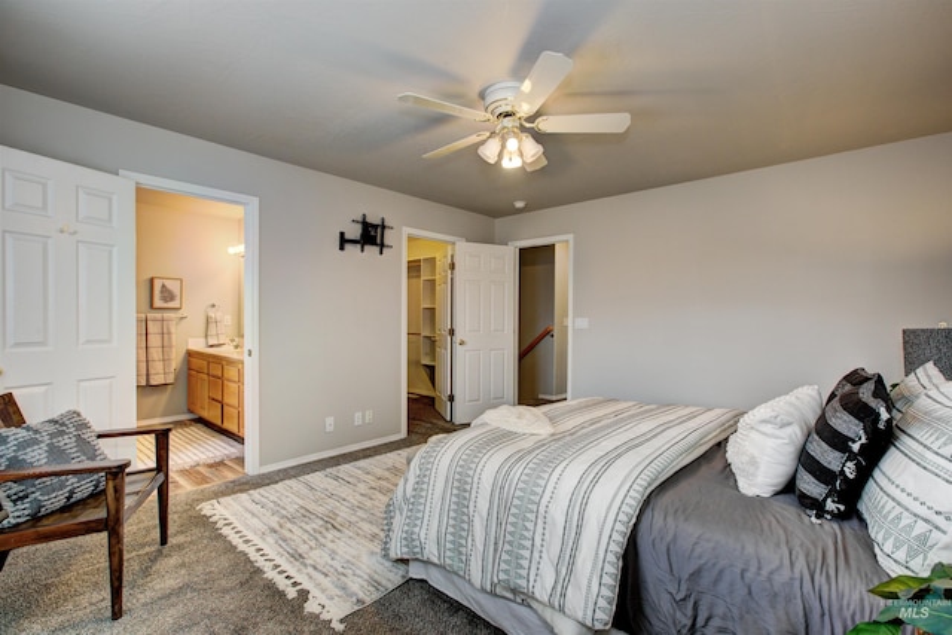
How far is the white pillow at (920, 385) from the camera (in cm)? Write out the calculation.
Edges: (893, 414), (946, 378)
Real size ~ 24.2 cm
Apparent size = sqrt((946 - 893)**2 + (414 - 378)**2) = 64 px
Focal length ~ 440 px
Distance from the camera = focal length * real size / apparent size = 440 * 24.2 / 64 = 166.4 cm
